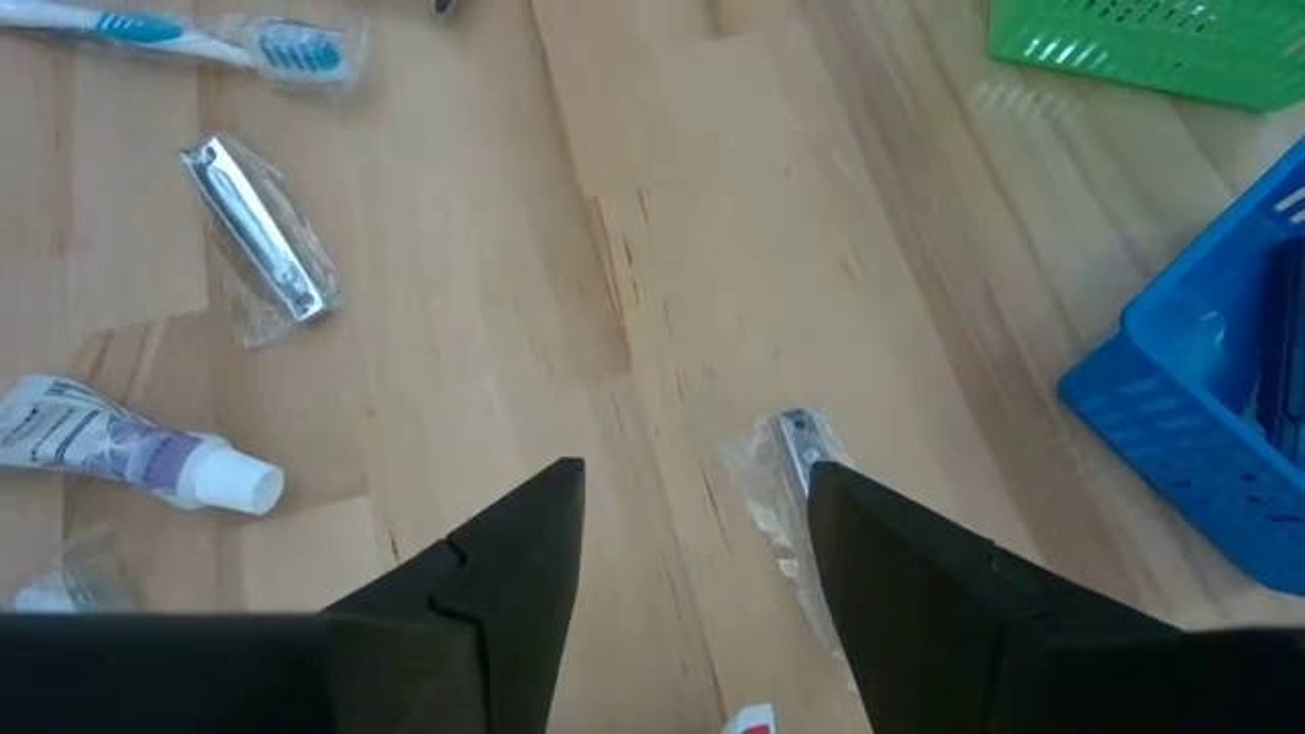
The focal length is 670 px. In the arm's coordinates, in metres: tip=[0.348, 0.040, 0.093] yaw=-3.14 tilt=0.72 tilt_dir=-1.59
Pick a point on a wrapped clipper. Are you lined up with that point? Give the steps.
Wrapped clipper: at (792, 453)
Spot straight below the gripper: (676, 549)
Offset right in the image ≈ 0.037 m
Offset up in the image ≈ 0.030 m
Image right, in the arm's axes = (cos(yaw), sin(yaw)) = (cos(-3.14), sin(-3.14)) = (-1.000, -0.002)
Image up, in the arm's axes = (-sin(yaw), cos(yaw)) = (0.002, -1.000)
Move = offset right × image right + offset up × image up = 0.037 × (-1.000, -0.002) + 0.030 × (0.002, -1.000) = (-0.037, -0.030) m
Goal = tip + move = (0.348, 0.040) + (-0.037, -0.030) = (0.311, 0.010) m
Length of the move = √((-0.037)² + (-0.030)²) = 0.048 m
Lined up (within 0.02 m)? 0.048 ≥ 0.02, so no
